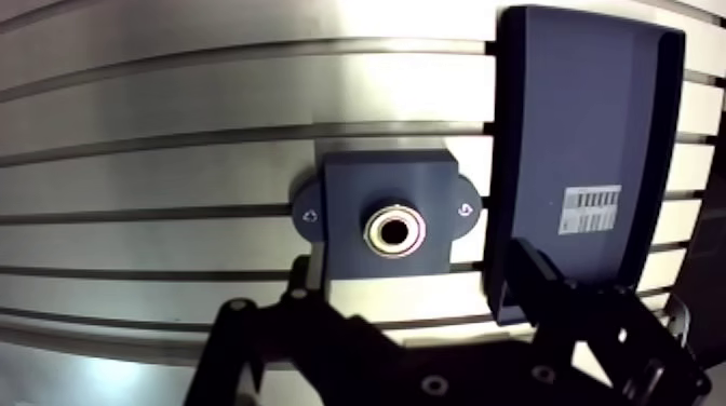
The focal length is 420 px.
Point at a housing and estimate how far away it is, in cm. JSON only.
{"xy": [387, 178], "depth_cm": 22.7}
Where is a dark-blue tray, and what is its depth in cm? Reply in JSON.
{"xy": [583, 118], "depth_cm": 23.2}
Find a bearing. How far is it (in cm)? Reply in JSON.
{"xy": [392, 231], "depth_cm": 23.7}
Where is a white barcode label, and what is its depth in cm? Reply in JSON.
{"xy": [594, 208], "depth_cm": 25.9}
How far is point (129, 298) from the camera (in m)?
0.289
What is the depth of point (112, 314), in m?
0.296
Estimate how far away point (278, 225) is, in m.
0.265
